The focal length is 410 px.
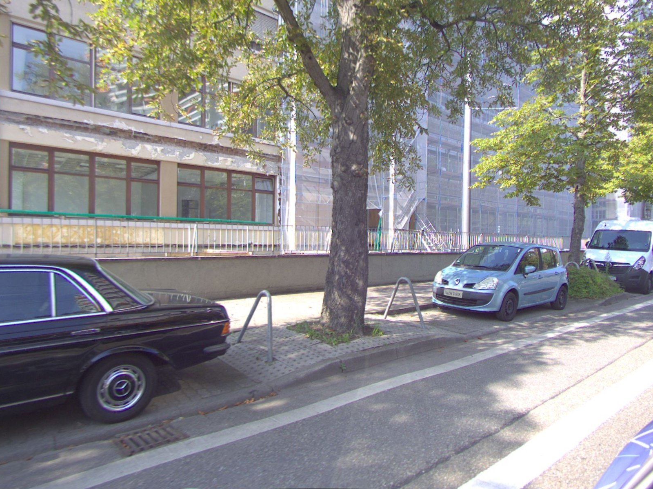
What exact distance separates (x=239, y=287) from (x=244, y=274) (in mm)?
310

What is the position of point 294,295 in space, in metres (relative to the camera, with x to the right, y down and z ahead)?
(-0.80, 1.21, 9.95)

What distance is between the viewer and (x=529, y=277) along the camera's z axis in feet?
28.5

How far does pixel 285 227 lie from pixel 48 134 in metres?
10.3

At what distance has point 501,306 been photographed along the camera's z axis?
812cm

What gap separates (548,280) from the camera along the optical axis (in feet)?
30.5

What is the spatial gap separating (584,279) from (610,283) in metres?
0.79

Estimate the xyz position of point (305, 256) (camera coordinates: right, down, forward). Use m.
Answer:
(-0.55, 0.30, 10.74)

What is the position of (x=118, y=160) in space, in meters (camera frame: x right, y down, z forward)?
(-8.70, -3.38, 16.76)

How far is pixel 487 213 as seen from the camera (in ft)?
101

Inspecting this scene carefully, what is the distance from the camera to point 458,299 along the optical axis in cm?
872

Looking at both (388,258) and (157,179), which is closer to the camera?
(388,258)

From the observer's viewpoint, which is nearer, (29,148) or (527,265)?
(527,265)

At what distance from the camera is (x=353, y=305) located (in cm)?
874

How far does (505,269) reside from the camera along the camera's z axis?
8521 millimetres

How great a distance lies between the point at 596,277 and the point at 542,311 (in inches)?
152

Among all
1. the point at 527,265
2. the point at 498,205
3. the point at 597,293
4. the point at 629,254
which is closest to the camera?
the point at 527,265

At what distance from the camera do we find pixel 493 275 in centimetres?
828

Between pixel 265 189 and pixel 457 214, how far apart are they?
14.4 m

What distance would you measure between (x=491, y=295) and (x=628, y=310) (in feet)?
13.8

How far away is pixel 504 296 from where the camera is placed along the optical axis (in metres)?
8.10

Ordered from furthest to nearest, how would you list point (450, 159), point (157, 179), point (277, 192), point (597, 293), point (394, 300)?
point (450, 159), point (277, 192), point (157, 179), point (597, 293), point (394, 300)
